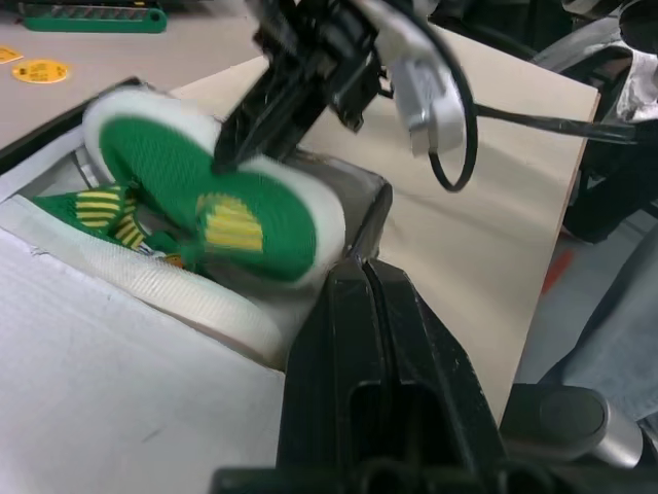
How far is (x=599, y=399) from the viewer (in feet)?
1.181

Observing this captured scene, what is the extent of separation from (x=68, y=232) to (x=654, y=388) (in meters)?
0.641

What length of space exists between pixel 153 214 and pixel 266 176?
7.3 cm

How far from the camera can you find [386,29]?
0.525 feet

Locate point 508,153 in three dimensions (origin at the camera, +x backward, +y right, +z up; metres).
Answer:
(-0.423, 0.190, 0.100)

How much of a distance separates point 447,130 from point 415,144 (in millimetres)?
17

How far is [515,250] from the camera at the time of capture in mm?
317

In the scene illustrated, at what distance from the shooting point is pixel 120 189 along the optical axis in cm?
20.8

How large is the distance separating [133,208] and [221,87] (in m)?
0.236

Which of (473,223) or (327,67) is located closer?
(327,67)

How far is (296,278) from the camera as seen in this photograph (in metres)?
0.182

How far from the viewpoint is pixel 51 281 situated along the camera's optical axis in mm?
165

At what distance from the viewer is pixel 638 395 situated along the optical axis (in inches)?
20.17

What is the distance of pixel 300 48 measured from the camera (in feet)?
0.574

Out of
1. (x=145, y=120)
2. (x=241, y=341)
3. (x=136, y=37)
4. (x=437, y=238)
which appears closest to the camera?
(x=241, y=341)

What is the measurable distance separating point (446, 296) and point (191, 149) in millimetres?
183

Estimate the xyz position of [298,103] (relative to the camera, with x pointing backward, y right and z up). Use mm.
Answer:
(-191, -13, 69)

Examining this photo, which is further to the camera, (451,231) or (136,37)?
(136,37)

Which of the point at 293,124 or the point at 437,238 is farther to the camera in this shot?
the point at 437,238

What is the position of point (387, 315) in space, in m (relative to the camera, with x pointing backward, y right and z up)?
(-0.068, 0.010, -0.011)

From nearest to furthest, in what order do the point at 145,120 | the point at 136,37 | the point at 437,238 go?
1. the point at 145,120
2. the point at 437,238
3. the point at 136,37

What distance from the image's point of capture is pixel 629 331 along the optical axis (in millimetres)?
494

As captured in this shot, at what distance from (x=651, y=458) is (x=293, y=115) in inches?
15.61
